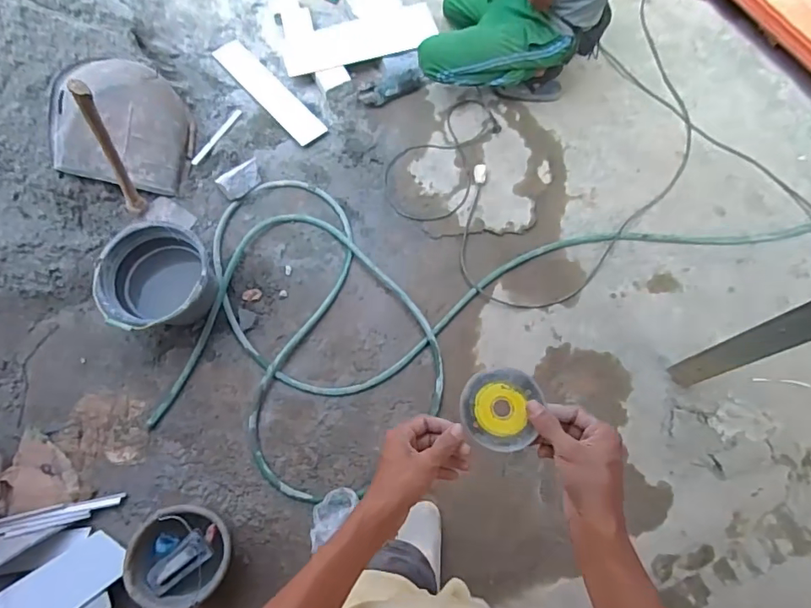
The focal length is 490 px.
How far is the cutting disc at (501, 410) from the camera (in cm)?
55.6
